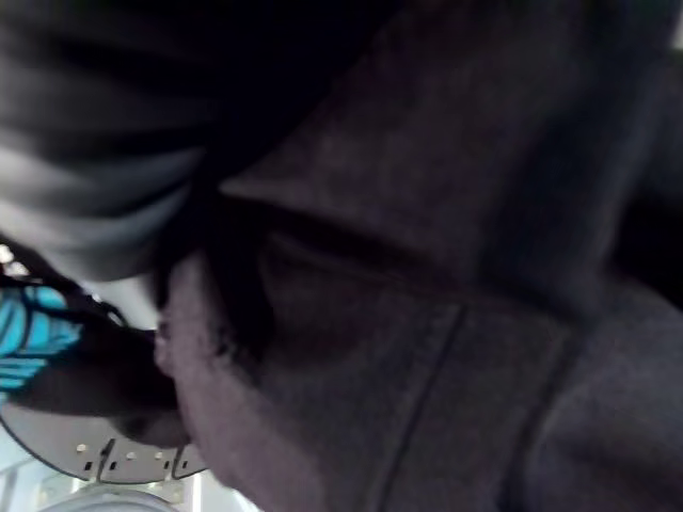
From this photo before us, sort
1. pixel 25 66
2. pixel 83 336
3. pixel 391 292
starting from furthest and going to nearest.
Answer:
pixel 83 336 → pixel 391 292 → pixel 25 66

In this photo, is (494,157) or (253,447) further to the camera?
(253,447)

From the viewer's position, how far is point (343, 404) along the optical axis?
0.061 metres

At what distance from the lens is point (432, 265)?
0.195 ft

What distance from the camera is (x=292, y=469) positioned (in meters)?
0.064

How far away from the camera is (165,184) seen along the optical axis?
2.26 inches

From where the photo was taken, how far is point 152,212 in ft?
0.219

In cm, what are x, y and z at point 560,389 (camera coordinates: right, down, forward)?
(3.5, 1.8, 5.2)

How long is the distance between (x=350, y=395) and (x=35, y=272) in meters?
0.081

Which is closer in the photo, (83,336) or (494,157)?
(494,157)

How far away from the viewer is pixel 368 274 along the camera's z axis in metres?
0.070

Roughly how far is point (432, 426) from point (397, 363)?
0.011m

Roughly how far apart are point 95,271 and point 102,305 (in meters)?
0.013

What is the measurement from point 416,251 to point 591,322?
0.094 ft

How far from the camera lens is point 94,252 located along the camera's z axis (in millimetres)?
69

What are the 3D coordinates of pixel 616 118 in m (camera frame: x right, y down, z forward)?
(0.044, -0.025, 0.052)

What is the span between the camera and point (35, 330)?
0.256ft

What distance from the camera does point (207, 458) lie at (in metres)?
0.092

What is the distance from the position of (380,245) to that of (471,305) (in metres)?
0.021

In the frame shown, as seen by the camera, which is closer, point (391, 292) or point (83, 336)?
point (391, 292)

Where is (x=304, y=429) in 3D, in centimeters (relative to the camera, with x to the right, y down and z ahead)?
(-0.6, 2.9, 6.2)

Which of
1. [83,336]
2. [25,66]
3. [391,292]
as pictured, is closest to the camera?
[25,66]
